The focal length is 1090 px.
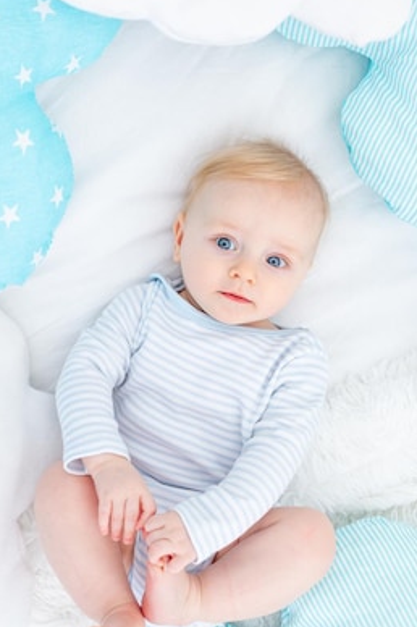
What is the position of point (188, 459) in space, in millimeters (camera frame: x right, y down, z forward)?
(-24, 172, 1294)

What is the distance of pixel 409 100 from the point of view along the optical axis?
124 cm

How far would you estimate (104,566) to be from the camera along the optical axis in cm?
121

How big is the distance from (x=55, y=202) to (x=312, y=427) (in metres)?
0.40

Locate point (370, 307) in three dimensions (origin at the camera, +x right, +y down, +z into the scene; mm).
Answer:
(207, -8, 1402)

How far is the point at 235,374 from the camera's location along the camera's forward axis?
1.29 meters

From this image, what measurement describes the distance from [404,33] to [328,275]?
33cm

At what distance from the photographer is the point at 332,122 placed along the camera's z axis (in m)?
1.35

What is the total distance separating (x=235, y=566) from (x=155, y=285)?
342mm

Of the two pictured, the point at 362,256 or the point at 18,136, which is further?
the point at 362,256

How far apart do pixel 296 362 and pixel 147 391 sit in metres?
0.18

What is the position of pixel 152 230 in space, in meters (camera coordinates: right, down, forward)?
(-0.07, -0.10, 1.34)

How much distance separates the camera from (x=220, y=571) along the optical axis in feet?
3.99

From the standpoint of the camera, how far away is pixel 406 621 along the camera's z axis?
4.30 ft

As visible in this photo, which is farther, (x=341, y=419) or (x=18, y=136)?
(x=341, y=419)

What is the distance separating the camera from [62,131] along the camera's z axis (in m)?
1.29

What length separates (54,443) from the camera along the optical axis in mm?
1316

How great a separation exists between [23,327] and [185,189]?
26cm

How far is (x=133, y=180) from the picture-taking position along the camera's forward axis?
132 cm

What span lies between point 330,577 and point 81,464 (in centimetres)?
34
